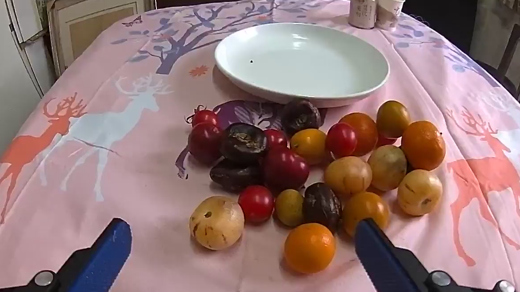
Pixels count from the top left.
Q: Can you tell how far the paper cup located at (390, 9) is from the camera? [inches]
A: About 20.1 inches.
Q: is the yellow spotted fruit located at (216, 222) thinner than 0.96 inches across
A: No.
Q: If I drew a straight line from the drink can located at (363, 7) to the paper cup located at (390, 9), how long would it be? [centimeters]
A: About 6.8 centimeters.
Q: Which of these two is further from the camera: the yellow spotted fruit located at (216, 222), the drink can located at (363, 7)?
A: The drink can.
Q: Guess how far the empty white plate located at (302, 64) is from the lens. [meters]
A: About 0.404 meters.
